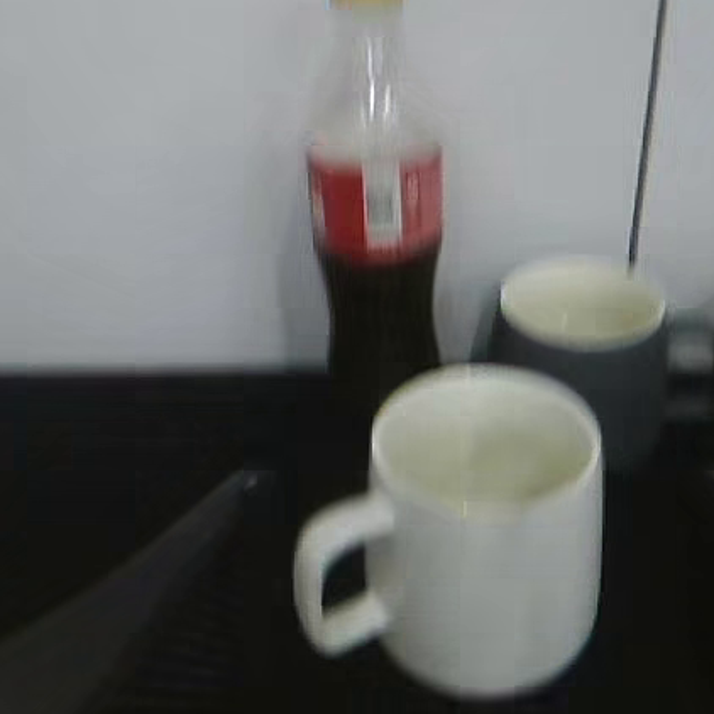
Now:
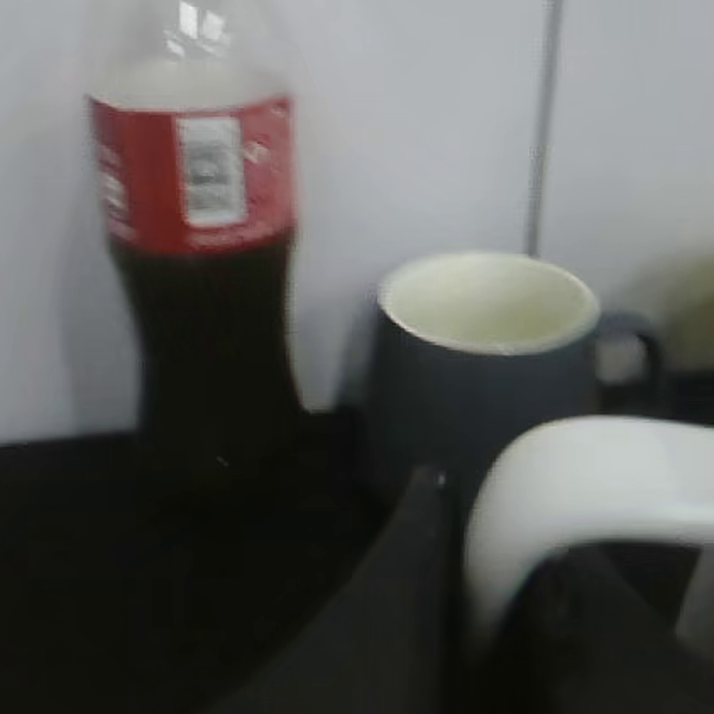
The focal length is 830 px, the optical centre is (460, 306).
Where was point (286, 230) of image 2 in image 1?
[434, 244]
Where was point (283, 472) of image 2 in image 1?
hidden
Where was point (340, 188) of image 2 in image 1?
[479, 205]
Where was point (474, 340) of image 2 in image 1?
[568, 330]
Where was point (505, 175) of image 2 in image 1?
[610, 199]
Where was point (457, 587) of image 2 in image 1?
on the gripper
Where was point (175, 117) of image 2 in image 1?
[361, 171]
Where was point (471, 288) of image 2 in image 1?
[569, 290]
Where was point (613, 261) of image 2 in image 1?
[700, 272]
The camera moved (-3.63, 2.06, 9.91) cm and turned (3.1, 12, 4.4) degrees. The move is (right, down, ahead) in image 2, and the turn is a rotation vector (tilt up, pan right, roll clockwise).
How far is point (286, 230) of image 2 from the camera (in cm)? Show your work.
Same point in image 1: (434, 244)
Lens distortion: small
Without the rotation = (434, 244) rotated by (-3.1, -12, -4.4) degrees = (254, 297)
Disparity in y = 297 − 230 = 67 px
Pixels from centre = 297 − 306 = -9 px
Depth = (focal length × move down − pixels from centre × move ahead) ÷ disparity = (830 × 2.06 − (-9) × 9.91) ÷ 67 = (1709.8 − (-89.19)) ÷ 67 = 1798.99 ÷ 67 = 26.9 cm
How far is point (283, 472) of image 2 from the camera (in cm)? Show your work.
Same point in image 1: hidden, so can't triangulate
Depth ≈ 31.1 cm
